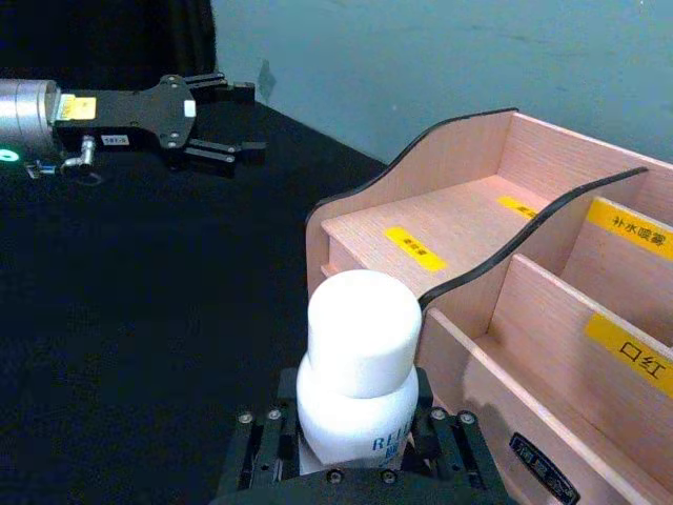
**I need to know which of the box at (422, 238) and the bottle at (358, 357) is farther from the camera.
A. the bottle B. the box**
B. the box

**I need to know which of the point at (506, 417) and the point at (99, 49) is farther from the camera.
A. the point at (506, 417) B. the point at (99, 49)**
B. the point at (99, 49)

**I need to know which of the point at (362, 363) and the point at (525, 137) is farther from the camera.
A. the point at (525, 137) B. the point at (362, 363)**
A. the point at (525, 137)

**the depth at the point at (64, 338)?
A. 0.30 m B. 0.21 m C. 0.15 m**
A. 0.30 m

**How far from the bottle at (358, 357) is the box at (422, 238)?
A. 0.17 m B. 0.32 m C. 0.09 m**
A. 0.17 m

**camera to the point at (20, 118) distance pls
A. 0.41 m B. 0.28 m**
B. 0.28 m

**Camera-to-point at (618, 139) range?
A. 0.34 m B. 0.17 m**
A. 0.34 m

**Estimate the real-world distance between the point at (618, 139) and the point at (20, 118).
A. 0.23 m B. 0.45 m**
B. 0.45 m

